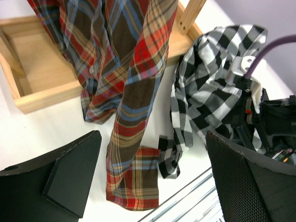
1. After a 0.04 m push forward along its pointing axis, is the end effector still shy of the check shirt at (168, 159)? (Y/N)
Y
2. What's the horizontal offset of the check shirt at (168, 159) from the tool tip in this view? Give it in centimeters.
right 4 cm
